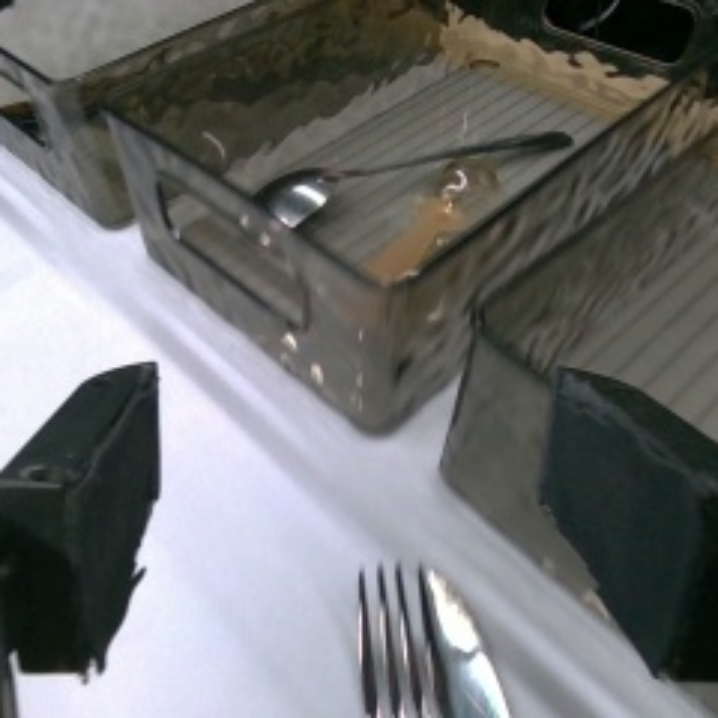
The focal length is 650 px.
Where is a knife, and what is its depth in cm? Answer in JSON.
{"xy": [471, 689], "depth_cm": 17.8}
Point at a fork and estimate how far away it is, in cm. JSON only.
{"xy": [399, 665], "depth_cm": 18.3}
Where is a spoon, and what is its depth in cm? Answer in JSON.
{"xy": [294, 195], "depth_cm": 30.7}
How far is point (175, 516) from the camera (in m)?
0.22
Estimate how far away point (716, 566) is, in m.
0.07
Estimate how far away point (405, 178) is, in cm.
32.6
